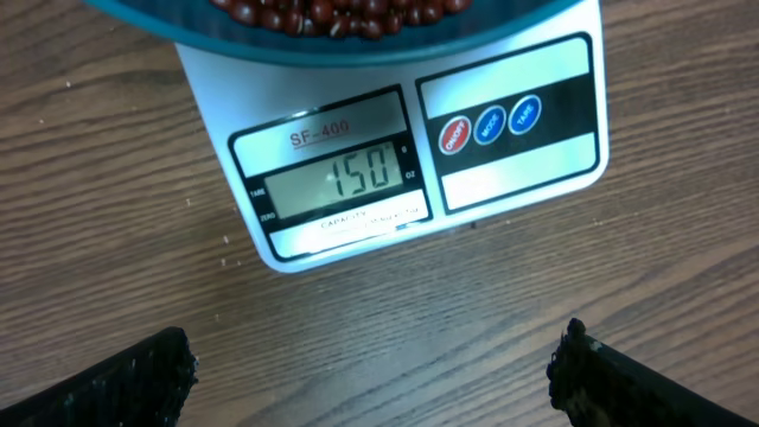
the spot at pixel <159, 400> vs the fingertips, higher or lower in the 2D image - lower
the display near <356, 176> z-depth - 154 millimeters
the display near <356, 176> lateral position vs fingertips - 9 millimeters left
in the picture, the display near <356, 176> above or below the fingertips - above
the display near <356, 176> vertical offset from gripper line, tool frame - 18 millimeters up
